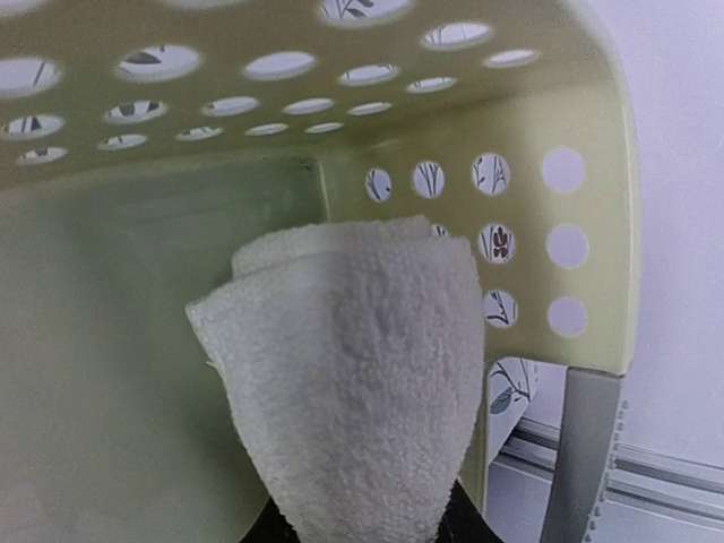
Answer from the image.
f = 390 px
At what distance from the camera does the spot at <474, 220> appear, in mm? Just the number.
74
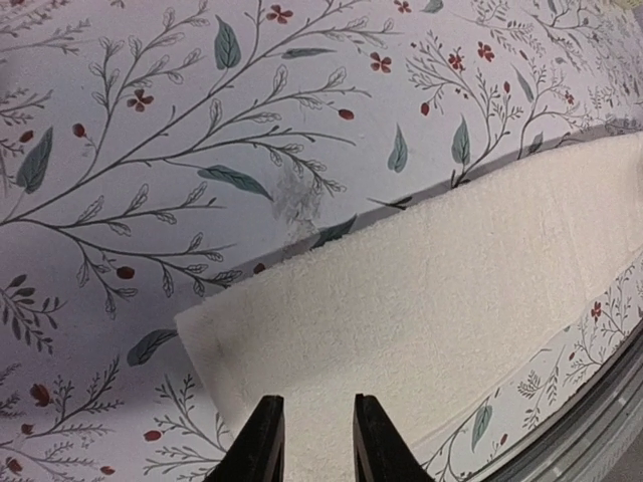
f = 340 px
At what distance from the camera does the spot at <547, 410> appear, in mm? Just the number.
198
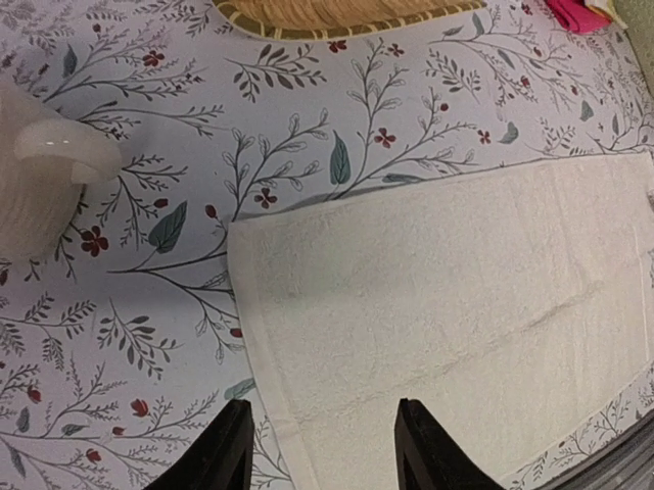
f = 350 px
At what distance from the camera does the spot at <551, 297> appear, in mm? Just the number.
235
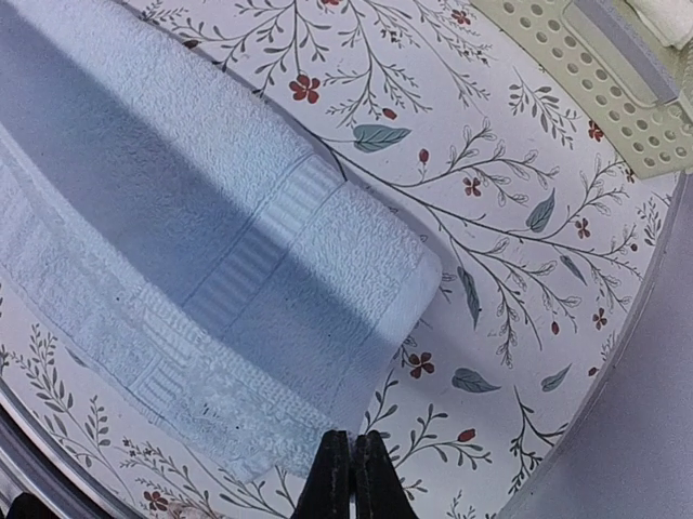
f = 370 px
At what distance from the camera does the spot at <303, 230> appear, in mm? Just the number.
177
